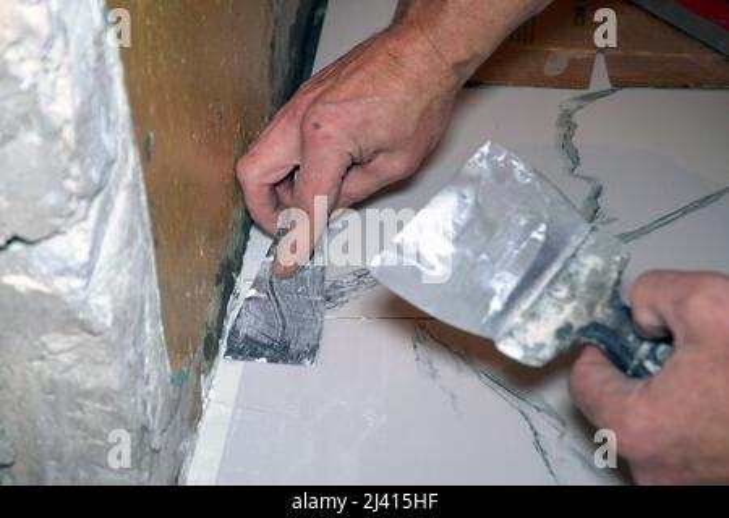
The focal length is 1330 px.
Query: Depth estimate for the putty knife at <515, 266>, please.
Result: Estimated at 74 centimeters.
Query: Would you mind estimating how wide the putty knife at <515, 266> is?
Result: That'd be about 9 centimeters.
